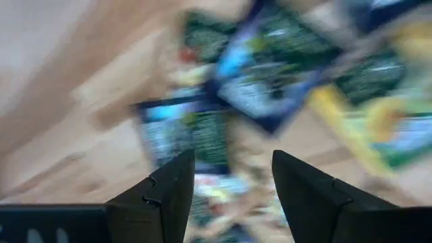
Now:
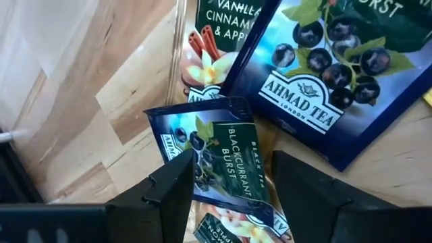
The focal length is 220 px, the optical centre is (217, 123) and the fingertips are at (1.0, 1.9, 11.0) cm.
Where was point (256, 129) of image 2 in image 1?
[223, 117]
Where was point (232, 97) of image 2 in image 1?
[210, 93]
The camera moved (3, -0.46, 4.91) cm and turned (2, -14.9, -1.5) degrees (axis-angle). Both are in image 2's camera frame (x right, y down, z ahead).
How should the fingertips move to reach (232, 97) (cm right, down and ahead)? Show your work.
Match in image 1: (210, 93)
Lens distortion: small
Without the rotation = (210, 93) rotated by (-2, 14.9, 1.5) degrees = (269, 101)
Disparity in x = 269 - 232 = 37 px
Pixels from centre = 269 - 217 = 52 px
Depth = (focal length * move right - pixels from centre * move ahead) / disparity = (220 * 3 - 52 * 4.91) / 37 = (660 - 255.32) / 37 = 404.68 / 37 = 10.9 cm
Right of the camera = (x - centre x) * depth / focal length = (232 - 217) * 10.9 / 220 = 0.7 cm
Down from the camera = (y - centre y) * depth / focal length = (97 - 123) * 10.9 / 220 = -1.3 cm
From the fingertips = (right, down, depth) - fingertips = (0.7, -1.3, 10.9) - (1.0, 1.9, 11.0) = (-0.3, -3.2, -0.1) cm
Between the fingers? no
